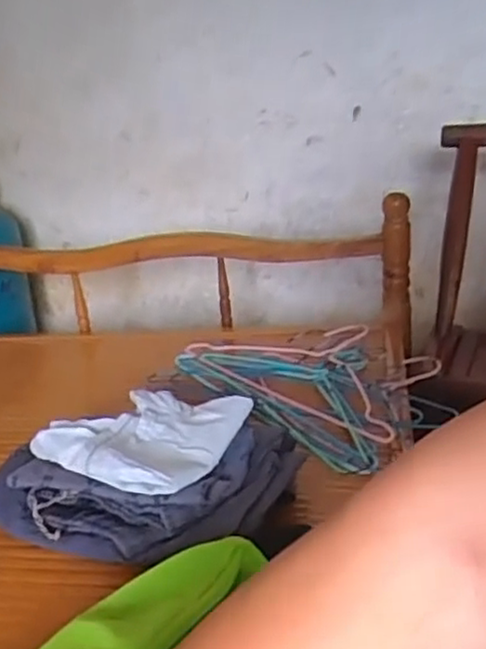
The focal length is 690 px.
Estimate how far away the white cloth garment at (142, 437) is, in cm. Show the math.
Endpoints: (35, 434), (226, 449)
Physical span ≈ 20.1 cm
Apparent span = √((226 − 35)² + (449 − 434)²) = 192 px
Distance = focal length × physical span / apparent span = 690 × 20.1 / 192 = 72.2 cm
